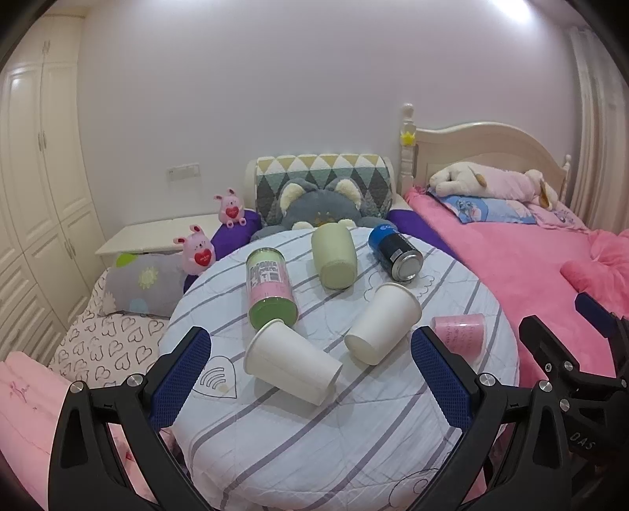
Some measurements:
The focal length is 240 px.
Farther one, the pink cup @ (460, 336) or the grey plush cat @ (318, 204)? The grey plush cat.
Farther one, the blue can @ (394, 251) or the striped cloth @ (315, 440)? The blue can.
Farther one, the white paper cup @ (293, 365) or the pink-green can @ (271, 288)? The pink-green can.
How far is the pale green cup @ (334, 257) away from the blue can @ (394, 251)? Estimated: 10.5cm.
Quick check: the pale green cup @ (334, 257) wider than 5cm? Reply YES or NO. YES
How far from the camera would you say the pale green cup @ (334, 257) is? Looks like 37.2cm.
